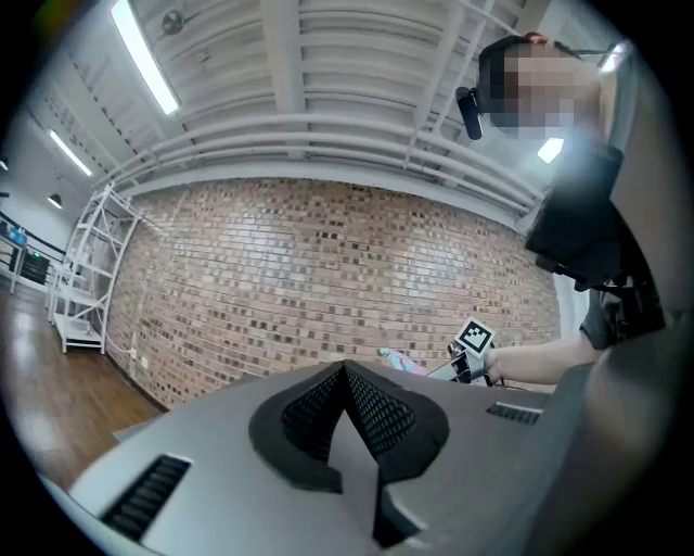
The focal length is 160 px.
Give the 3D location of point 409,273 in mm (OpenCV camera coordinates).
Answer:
(473, -8, 1203)

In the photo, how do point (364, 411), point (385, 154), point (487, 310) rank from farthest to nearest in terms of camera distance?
1. point (385, 154)
2. point (487, 310)
3. point (364, 411)

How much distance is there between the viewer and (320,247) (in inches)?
48.18

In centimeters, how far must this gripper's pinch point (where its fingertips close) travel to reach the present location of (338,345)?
99.8

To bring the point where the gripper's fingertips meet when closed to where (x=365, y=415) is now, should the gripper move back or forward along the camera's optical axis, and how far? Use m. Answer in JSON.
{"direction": "back", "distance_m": 0.034}

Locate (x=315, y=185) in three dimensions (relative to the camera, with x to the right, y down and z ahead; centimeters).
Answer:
(-30.5, -84.3, 142.5)

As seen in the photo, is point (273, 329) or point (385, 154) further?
point (385, 154)

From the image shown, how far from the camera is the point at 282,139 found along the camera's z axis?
115.4cm

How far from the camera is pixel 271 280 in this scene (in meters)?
1.12

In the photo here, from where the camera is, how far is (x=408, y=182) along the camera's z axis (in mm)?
1501

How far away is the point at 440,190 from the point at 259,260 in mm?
1889

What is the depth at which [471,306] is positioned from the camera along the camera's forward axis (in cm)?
115.0

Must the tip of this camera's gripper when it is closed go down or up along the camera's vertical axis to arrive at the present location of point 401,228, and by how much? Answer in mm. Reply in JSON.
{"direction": "up", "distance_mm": 441}

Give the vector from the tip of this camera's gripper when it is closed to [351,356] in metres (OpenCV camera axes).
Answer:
(0.022, 0.484, 0.889)

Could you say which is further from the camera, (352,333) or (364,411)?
(352,333)

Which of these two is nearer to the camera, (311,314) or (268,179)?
(311,314)

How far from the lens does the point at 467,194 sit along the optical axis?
155.4cm

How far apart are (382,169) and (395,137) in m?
0.36

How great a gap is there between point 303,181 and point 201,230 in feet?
3.57

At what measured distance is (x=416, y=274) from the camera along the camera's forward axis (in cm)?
120.3

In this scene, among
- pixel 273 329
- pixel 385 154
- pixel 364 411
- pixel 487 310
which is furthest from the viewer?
pixel 385 154

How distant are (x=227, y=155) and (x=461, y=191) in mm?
3001

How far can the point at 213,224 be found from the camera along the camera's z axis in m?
1.24

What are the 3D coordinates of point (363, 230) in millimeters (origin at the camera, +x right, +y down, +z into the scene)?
(134, -351, 1291)

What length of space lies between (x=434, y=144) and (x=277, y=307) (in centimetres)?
194.2

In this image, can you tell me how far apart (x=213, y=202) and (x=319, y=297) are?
4.892ft

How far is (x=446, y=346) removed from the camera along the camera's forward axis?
3.420 feet
